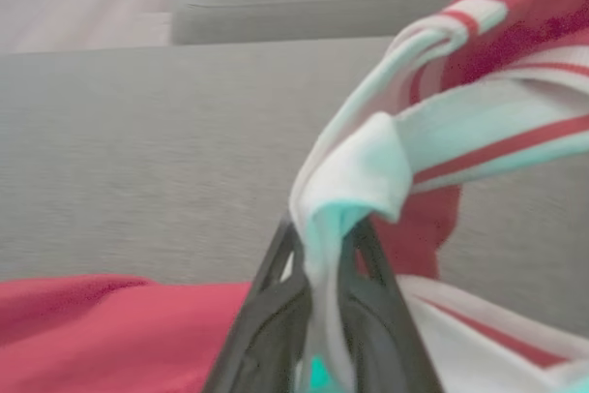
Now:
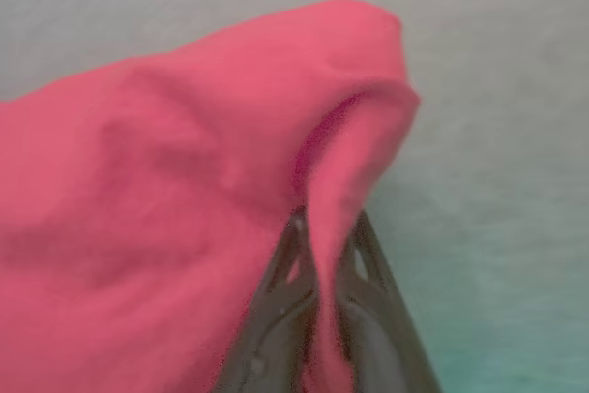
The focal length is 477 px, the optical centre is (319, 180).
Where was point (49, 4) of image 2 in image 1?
[87, 155]
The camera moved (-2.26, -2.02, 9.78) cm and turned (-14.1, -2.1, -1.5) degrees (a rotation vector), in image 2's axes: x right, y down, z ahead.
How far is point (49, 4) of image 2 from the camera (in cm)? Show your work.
Same point in image 1: (87, 155)
Lens distortion: small
With the camera's turn undone = (87, 155) rotated by (14.1, 2.1, 1.5) degrees = (101, 29)
Disparity in x = 101 - 49 = 52 px
Pixels from centre = 101 - 319 = -218 px
Depth = (focal length · move right - pixels from centre · move ahead) / disparity = (477 · (-2.26) - (-218) · 9.78) / 52 = (-1078.02 - (-2132.04)) / 52 = 1054.02 / 52 = 20.3 cm
